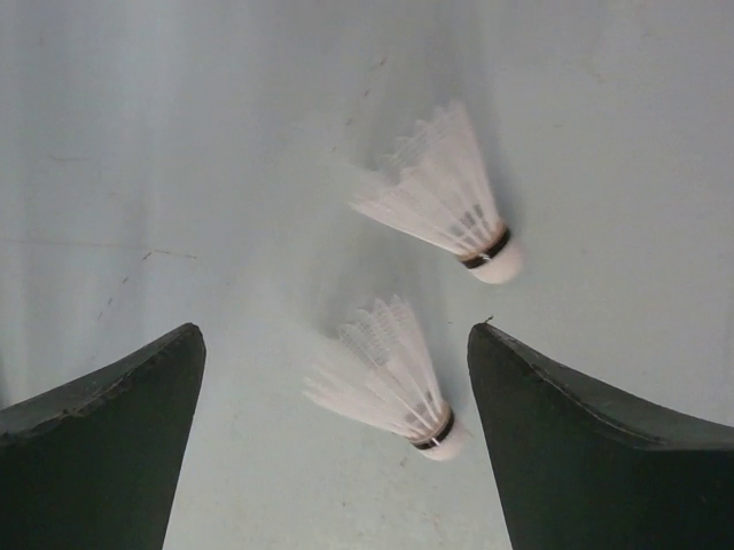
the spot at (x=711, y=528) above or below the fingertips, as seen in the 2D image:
Below.
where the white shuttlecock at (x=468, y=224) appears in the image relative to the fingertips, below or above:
Above.
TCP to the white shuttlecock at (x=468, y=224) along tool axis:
7 cm.
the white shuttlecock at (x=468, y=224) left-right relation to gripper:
Right.
